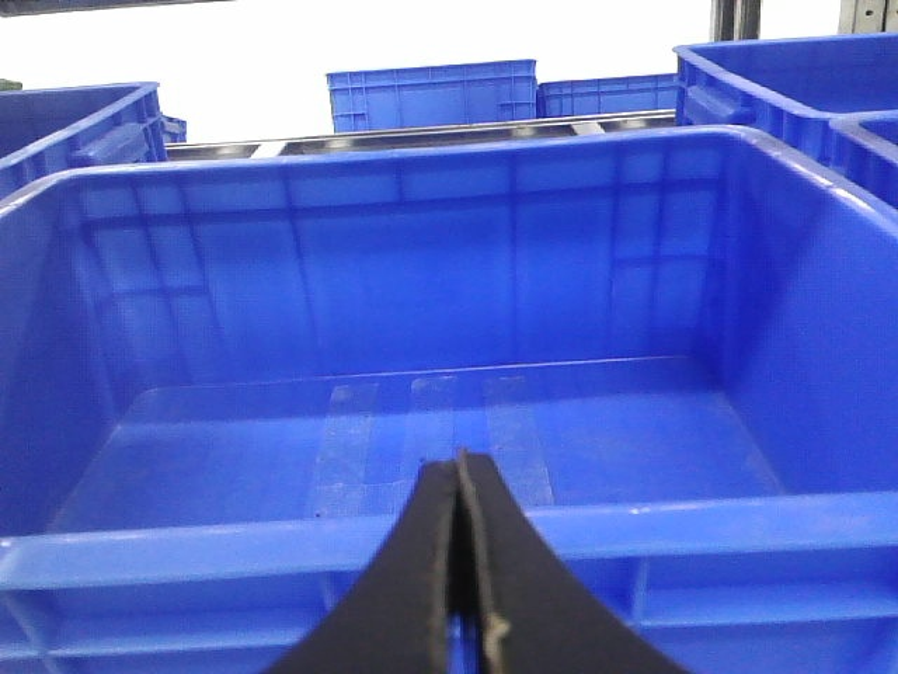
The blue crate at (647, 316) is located 15.1 inches from the end effector's fingertips.
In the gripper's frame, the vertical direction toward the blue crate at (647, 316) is down.
